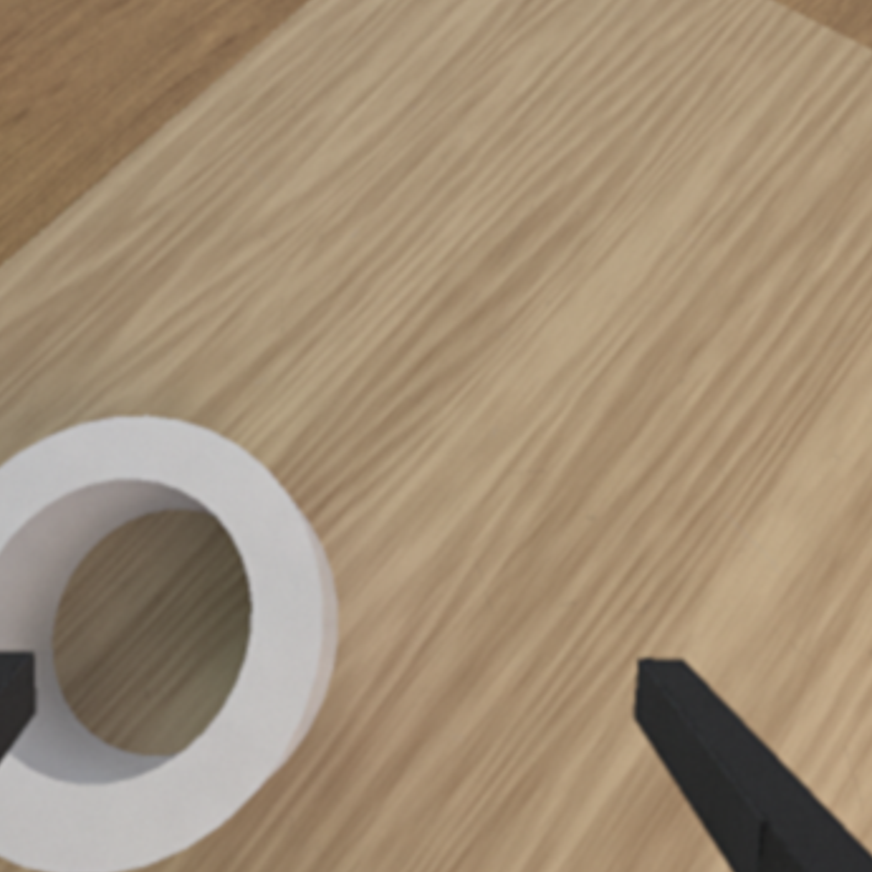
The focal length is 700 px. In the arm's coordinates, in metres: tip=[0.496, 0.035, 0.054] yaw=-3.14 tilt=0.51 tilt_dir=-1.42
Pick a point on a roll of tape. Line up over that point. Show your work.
Roll of tape: pixel (16, 605)
Going straight down, the gripper lands at: (369, 664)
Offset right in the image: about -0.104 m
Offset up in the image: about 0.015 m
Image right, in the arm's axes = (cos(yaw), sin(yaw)) = (cos(-3.14), sin(-3.14)) = (-1.000, -0.002)
Image up, in the arm's axes = (-sin(yaw), cos(yaw)) = (0.002, -1.000)
Move = offset right * image right + offset up * image up = -0.104 * (-1.000, -0.002) + 0.015 * (0.002, -1.000) = (0.104, -0.015) m
Target = tip + move = (0.496, 0.035) + (0.104, -0.015) = (0.600, 0.020) m
Length of the move = sqrt(0.104^2 + (-0.015)^2) = 0.105 m
Already lined up (within 0.02 m)? 0.105 >= 0.02, so no
